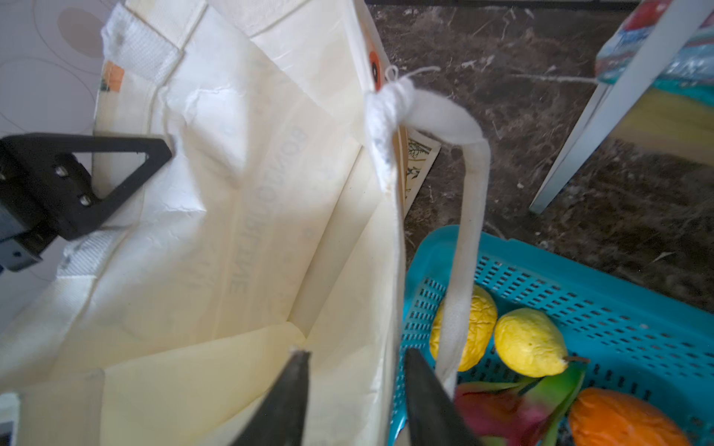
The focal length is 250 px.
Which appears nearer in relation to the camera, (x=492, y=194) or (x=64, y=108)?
(x=492, y=194)

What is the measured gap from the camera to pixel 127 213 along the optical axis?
195 mm

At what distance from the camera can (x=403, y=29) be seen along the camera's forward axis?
427 mm

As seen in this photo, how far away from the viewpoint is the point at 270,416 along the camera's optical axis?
0.06 meters

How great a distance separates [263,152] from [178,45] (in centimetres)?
9.1

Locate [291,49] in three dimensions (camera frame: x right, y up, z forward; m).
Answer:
(-0.048, 0.118, 0.183)

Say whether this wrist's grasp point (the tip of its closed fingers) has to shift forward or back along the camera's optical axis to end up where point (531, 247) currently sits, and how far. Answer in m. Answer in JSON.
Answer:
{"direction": "forward", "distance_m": 0.100}

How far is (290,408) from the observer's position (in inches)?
2.71

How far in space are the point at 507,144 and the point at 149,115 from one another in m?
0.38

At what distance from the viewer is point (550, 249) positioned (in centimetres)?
27.6

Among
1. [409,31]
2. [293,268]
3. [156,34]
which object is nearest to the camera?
[156,34]

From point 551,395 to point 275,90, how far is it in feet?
1.14

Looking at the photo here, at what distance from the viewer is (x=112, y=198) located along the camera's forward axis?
0.628 feet

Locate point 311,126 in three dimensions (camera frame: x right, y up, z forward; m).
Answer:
(-0.044, 0.086, 0.244)

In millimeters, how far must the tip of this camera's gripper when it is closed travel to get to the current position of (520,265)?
165

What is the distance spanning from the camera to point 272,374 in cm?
23.1

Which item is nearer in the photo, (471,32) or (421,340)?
(421,340)

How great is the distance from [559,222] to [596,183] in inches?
2.22

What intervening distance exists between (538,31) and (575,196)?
22.8 cm

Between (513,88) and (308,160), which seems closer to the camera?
(308,160)

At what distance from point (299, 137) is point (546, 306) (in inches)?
10.88

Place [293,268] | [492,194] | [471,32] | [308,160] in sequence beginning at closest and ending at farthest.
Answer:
[308,160], [293,268], [492,194], [471,32]

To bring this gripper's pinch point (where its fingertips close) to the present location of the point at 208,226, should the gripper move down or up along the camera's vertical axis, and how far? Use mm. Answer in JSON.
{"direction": "up", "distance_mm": 46}

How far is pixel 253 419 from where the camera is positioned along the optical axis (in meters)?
0.06

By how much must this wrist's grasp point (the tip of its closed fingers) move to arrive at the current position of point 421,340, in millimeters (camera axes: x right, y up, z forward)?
(69, -67, 168)

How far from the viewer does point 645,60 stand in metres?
0.11

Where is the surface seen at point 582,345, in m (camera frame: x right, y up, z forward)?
(0.220, -0.114, 0.242)
